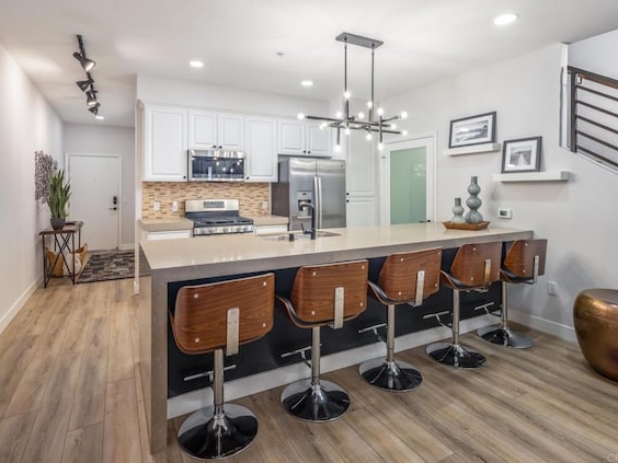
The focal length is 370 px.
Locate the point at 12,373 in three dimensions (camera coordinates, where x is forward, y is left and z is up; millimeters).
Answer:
(2544, 2127, -1021)

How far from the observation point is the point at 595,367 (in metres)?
2.71

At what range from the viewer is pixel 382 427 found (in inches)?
81.2

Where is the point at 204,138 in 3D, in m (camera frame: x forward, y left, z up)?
(4.63, 1.34, 1.19)

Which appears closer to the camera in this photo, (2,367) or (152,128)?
(2,367)

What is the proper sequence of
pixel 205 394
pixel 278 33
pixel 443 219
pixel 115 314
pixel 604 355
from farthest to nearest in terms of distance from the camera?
pixel 443 219, pixel 115 314, pixel 278 33, pixel 604 355, pixel 205 394

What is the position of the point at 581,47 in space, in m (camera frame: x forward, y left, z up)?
(3.58, -2.57, 1.74)

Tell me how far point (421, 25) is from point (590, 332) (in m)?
2.66

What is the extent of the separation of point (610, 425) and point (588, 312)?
82 centimetres

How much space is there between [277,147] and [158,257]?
11.4 feet

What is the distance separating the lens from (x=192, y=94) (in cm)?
452

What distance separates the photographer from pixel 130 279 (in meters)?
5.32

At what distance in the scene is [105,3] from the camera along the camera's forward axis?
102 inches

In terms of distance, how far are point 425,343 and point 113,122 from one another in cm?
697

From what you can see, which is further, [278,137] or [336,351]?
[278,137]

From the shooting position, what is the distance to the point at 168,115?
4388 mm

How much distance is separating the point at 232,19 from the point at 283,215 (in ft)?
8.60

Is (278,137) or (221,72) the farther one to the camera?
(278,137)

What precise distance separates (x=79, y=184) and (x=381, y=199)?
6.07 meters

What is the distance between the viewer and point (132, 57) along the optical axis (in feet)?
12.0

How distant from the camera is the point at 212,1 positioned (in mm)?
2607

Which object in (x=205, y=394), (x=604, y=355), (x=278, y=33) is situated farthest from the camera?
(x=278, y=33)

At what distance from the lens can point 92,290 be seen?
15.6 ft
